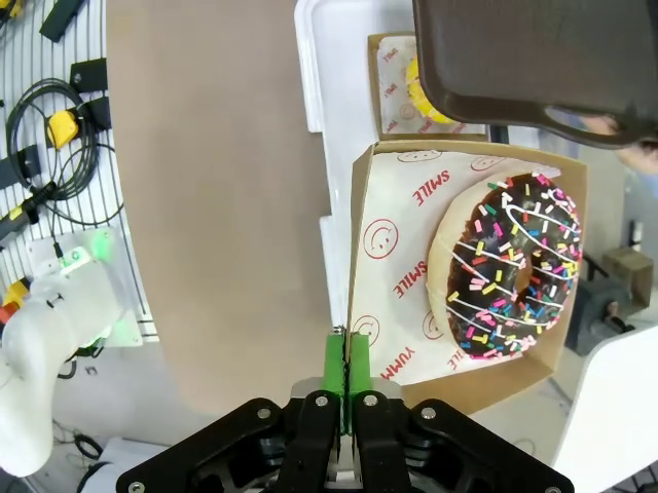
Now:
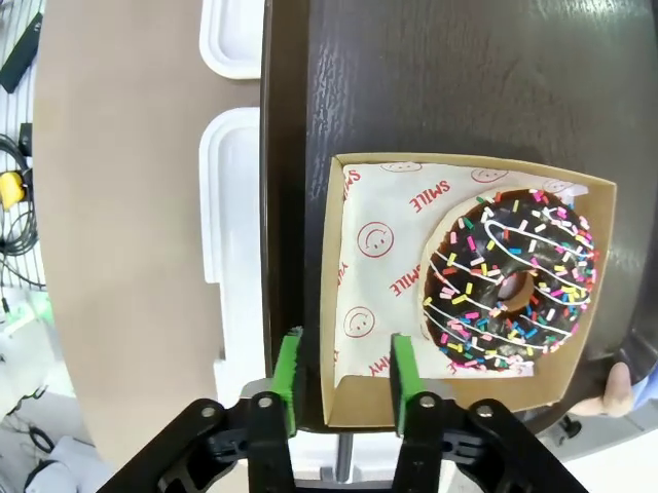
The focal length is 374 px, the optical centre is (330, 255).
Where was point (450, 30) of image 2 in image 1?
out of view
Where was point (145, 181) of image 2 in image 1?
[234, 58]
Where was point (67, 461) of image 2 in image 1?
[117, 461]
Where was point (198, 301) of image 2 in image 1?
[294, 164]
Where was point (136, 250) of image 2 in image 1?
[226, 124]
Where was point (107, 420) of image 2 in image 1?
[187, 338]
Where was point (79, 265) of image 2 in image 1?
[161, 154]
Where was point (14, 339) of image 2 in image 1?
[71, 279]
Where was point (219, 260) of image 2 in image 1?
[318, 111]
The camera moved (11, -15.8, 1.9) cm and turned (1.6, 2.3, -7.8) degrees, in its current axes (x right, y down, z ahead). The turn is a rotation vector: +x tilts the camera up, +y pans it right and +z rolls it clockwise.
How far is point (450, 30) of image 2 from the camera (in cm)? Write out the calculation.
In image 1: out of view, so can't triangulate
Depth ≈ 17.8 cm
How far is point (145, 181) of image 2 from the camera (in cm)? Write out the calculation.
In image 1: (234, 58)
Lens distortion: too large to triangulate
Depth ≈ 38.1 cm
